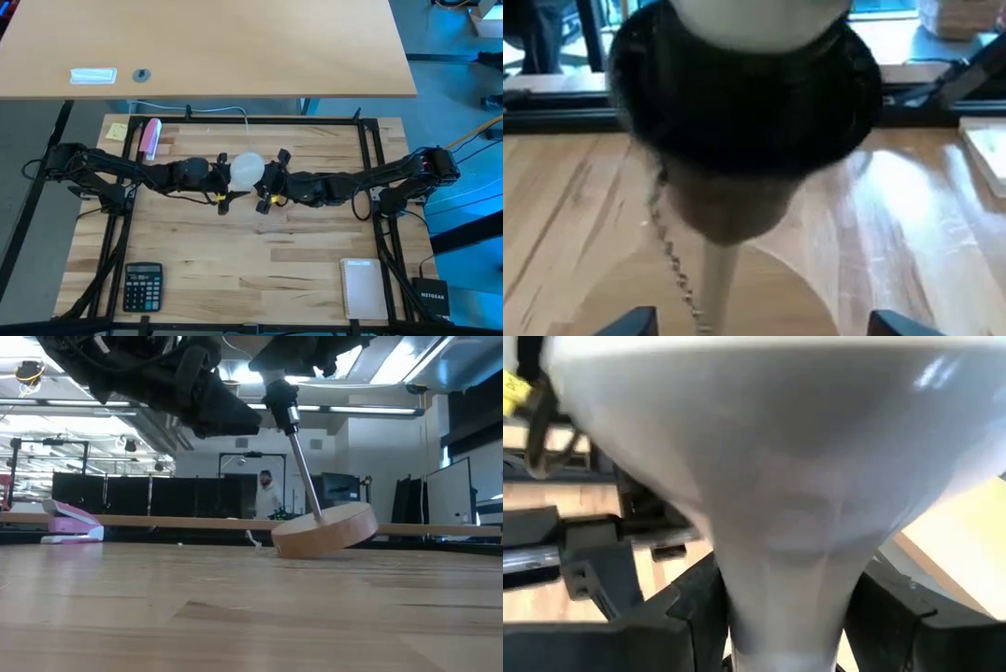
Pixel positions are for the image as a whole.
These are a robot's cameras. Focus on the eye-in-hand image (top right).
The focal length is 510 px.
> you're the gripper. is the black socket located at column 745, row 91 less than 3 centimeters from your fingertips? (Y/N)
N
